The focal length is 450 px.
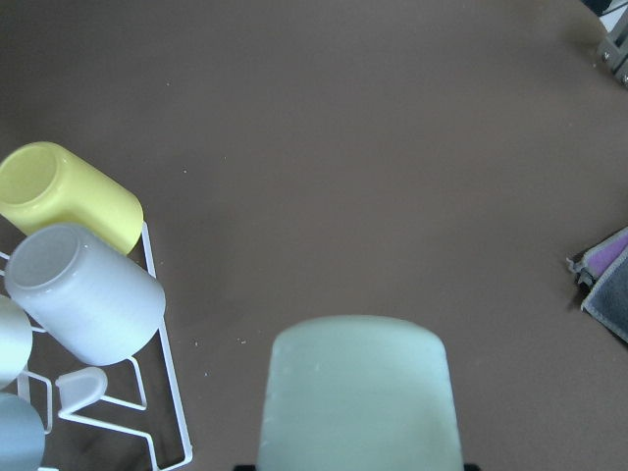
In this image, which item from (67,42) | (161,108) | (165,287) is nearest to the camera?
(165,287)

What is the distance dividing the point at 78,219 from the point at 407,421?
10.45 inches

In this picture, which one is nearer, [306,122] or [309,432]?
[309,432]

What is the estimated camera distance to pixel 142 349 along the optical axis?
0.403 metres

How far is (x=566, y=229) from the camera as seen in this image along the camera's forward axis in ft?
1.380

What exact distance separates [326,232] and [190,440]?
0.214 m

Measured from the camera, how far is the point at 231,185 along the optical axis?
45.9 cm

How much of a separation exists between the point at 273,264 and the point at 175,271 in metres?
0.093

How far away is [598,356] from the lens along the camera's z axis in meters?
0.377

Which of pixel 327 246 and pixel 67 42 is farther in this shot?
pixel 67 42

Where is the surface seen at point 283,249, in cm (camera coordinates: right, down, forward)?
(-3.1, 1.5, 43.1)

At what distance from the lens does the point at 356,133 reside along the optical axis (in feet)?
1.552

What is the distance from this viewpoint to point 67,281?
0.859 ft

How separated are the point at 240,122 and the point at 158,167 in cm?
9.9

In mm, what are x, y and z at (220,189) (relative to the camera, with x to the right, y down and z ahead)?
(-96, -45, 459)

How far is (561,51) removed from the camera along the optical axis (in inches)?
19.49

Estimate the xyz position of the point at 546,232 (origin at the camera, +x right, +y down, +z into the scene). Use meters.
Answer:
(0.214, -0.002, 0.421)

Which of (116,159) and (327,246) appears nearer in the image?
(327,246)

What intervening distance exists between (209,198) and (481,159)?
275 mm

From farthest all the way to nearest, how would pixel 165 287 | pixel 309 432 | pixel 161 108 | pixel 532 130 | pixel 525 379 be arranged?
pixel 161 108
pixel 532 130
pixel 165 287
pixel 525 379
pixel 309 432

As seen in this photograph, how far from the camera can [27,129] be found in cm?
50.2

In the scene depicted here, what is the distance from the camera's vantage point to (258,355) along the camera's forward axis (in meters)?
0.395

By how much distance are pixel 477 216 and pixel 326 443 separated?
36.6 cm
